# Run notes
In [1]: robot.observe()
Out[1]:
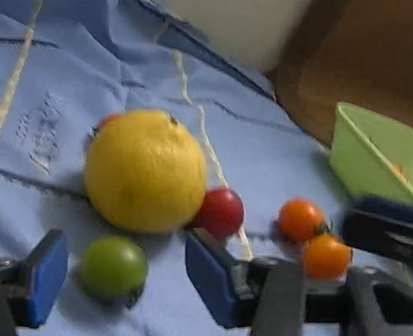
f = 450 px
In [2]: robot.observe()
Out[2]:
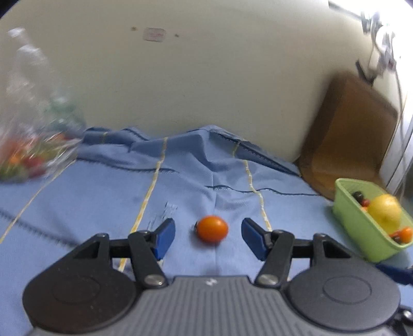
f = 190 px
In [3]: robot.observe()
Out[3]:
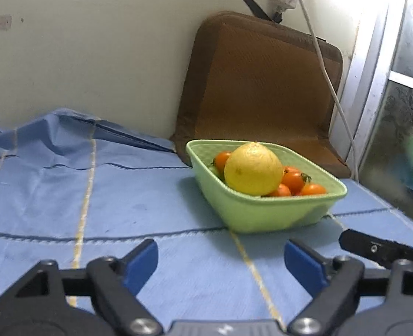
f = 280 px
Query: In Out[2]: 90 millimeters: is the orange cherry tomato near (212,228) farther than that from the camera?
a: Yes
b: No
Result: a
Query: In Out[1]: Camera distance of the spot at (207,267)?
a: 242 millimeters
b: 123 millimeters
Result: b
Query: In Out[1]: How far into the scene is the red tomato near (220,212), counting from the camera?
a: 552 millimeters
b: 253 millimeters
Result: b
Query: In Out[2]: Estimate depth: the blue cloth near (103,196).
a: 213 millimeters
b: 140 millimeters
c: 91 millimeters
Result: a
